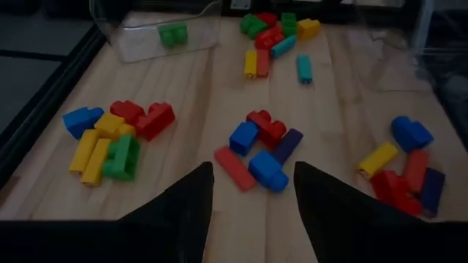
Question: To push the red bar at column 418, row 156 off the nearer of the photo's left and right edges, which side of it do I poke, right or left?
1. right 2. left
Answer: 2

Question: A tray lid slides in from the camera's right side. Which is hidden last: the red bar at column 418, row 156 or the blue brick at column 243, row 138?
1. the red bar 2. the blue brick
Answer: 2

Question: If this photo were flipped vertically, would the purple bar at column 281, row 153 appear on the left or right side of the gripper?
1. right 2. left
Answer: 1

